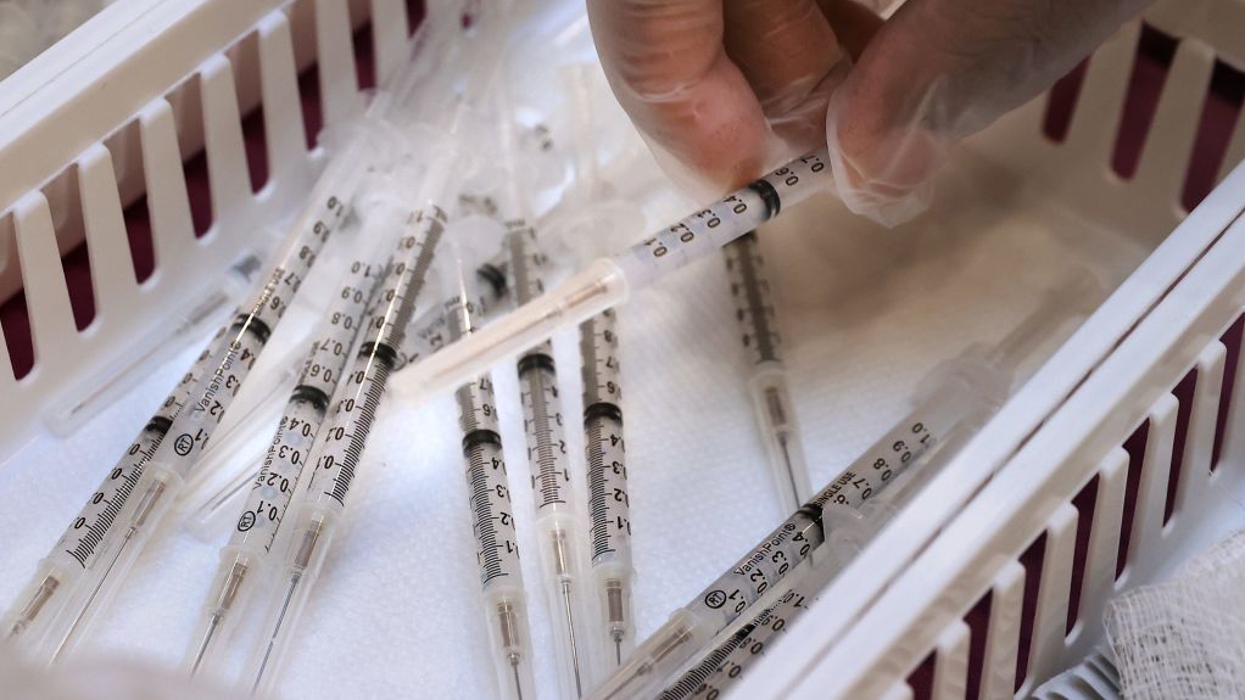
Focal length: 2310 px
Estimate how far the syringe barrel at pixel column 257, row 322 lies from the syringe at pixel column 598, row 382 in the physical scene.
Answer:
Best guess: 6.2 centimetres.
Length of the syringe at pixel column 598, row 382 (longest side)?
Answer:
I'd put the syringe at pixel column 598, row 382 at 10.8 centimetres.
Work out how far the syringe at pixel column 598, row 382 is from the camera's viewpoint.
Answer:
The camera is 41.5 centimetres from the syringe at pixel column 598, row 382.
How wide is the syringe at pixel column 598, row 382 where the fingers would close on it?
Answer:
Looks like 0.6 centimetres.
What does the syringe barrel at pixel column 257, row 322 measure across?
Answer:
Maybe 0.6 centimetres.
